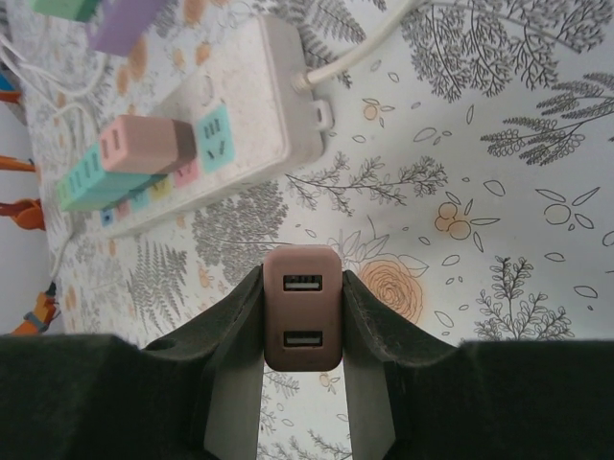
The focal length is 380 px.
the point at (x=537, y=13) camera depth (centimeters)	13.4
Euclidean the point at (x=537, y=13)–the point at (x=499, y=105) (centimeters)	3.3
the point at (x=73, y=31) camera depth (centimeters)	46.6
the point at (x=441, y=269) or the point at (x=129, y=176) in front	point at (x=441, y=269)
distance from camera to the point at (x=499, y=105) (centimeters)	14.7
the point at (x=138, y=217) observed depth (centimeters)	32.2
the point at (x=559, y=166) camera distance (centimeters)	13.5
